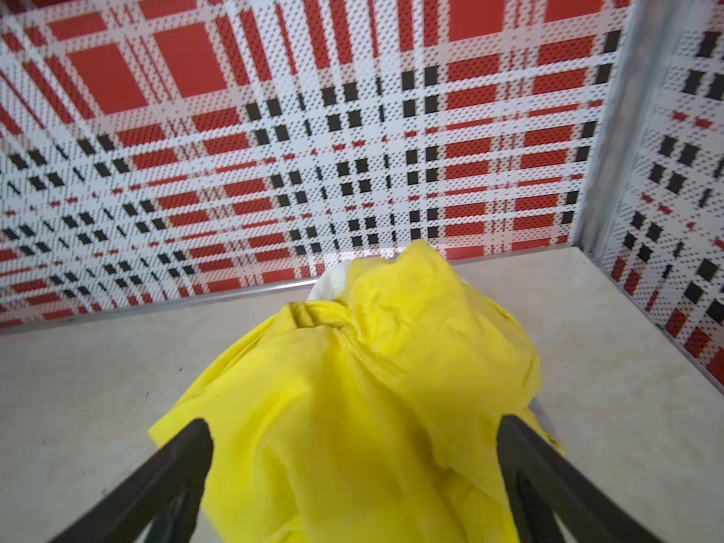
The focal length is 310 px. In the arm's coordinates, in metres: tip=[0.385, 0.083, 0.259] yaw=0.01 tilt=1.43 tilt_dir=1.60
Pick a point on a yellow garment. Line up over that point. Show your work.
Yellow garment: pixel (364, 369)
Spot straight below the gripper: below the picture
Gap right in the picture: about -0.006 m
Gap up in the picture: about 0.089 m
Picture right, in the arm's axes = (cos(yaw), sin(yaw)) = (cos(0.01), sin(0.01)) = (1.000, 0.010)
Picture up, in the arm's axes = (-sin(yaw), cos(yaw)) = (-0.010, 1.000)
Move = gap right * picture right + gap up * picture up = -0.006 * (1.000, 0.010) + 0.089 * (-0.010, 1.000) = (-0.007, 0.089) m
New position = tip + move = (0.385, 0.083) + (-0.007, 0.089) = (0.378, 0.172) m
Length of the move = sqrt((-0.007)^2 + 0.089^2) = 0.089 m
Lined up already (within 0.02 m)? 0.089 >= 0.02, so no
